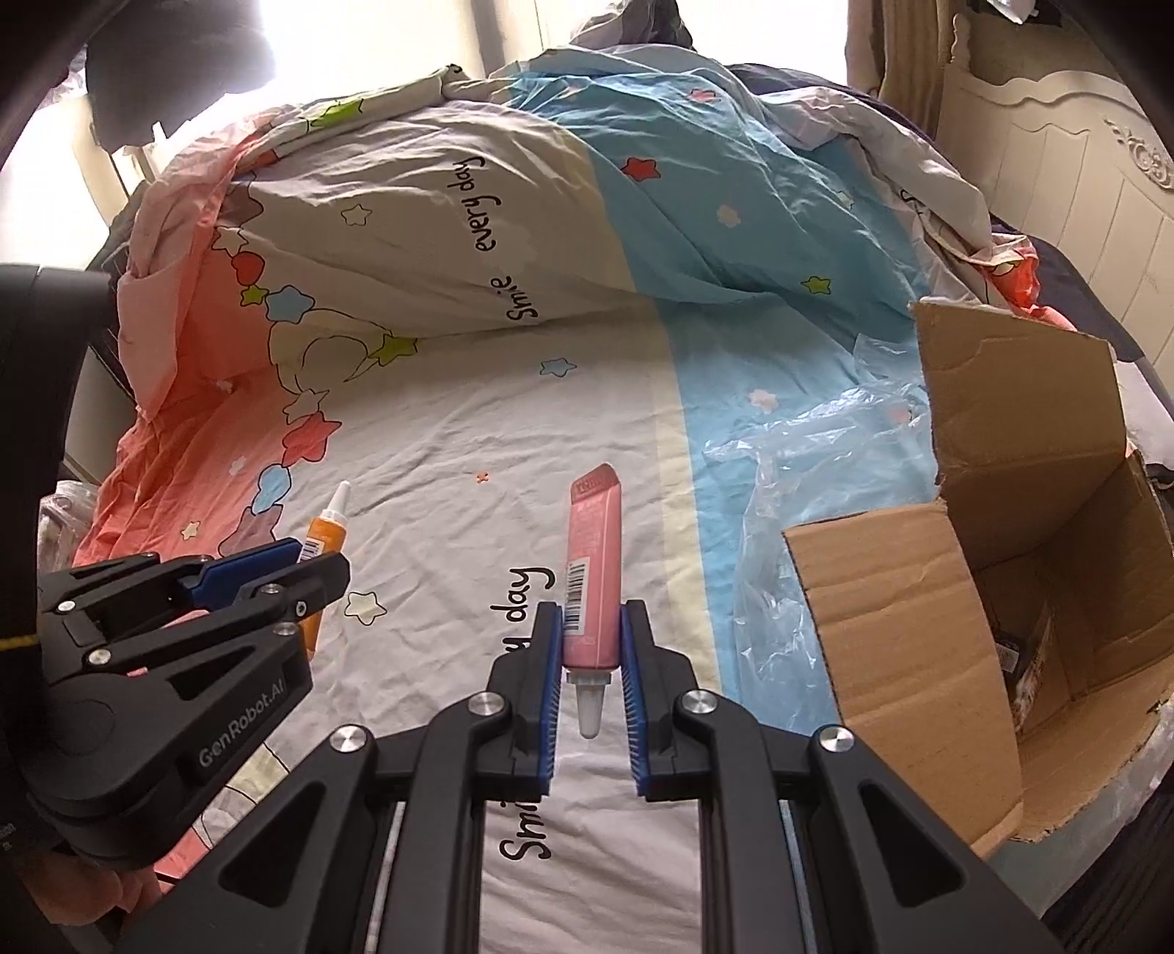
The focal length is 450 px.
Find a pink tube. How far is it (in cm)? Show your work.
Location: (593, 538)
Endpoints: (564, 600), (619, 601)
Apparent size = √((619 - 564)² + (601 - 600)²) = 55 px
Physical size ≈ 1.5 cm
Distance = focal length × physical size / apparent size = 450 × 1.5 / 55 = 12.3 cm
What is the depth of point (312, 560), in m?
0.14
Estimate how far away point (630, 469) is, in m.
0.36
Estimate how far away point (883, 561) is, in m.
0.13
